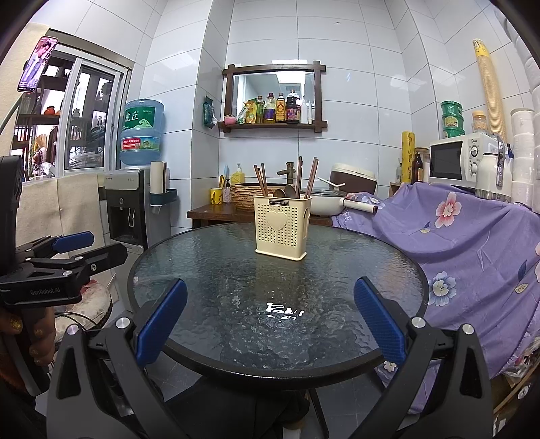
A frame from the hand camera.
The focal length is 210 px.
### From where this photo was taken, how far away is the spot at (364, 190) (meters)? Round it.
1.16

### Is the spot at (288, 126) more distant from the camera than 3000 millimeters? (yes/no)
No.

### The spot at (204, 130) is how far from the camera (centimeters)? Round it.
124

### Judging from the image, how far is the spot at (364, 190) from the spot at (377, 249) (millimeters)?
671

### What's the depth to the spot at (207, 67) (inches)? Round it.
43

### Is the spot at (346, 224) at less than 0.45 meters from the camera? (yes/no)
No.

